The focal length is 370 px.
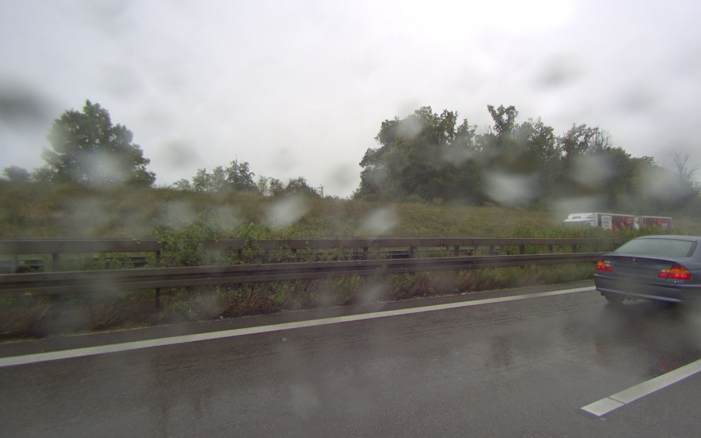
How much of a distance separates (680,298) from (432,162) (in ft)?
218

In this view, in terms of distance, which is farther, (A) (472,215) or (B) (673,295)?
(A) (472,215)

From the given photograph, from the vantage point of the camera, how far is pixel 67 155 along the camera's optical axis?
136 feet

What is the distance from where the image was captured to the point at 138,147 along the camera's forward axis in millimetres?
52564

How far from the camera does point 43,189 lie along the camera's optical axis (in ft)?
96.2

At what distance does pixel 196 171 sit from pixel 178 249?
3475 centimetres

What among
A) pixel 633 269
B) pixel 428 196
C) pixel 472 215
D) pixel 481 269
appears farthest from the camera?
pixel 428 196

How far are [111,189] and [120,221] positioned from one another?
18.7 ft

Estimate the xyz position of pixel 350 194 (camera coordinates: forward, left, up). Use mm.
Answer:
(47090, 1, 2953)

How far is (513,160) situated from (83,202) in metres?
72.5

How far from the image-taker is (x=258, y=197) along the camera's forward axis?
126 ft

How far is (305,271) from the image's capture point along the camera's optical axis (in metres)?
7.09

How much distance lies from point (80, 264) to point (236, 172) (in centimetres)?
6082

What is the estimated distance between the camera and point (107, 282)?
216 inches

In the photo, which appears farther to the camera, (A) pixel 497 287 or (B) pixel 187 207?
(B) pixel 187 207

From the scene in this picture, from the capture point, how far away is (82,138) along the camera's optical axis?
42.0 meters

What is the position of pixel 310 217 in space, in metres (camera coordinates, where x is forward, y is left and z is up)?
(36.59, 3.88, 0.13)

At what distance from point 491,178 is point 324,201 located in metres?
40.1

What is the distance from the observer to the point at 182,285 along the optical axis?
607cm

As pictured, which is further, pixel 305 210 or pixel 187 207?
pixel 305 210

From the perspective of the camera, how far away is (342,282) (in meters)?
7.50

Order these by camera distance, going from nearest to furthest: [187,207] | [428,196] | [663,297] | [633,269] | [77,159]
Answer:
1. [663,297]
2. [633,269]
3. [187,207]
4. [77,159]
5. [428,196]

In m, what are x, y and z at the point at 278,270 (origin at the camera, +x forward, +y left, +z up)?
(6.85, 1.30, -0.90)
